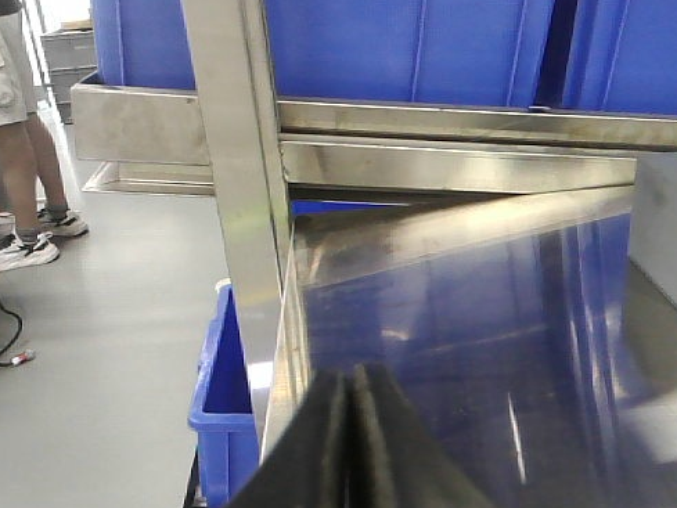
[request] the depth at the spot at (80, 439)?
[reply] 160.5 cm.
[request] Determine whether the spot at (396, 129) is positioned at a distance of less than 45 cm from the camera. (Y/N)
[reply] N.
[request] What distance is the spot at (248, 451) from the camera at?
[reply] 83.6 cm.
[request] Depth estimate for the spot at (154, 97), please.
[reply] 63.7 cm.
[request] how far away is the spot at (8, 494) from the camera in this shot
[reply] 146.4 cm.
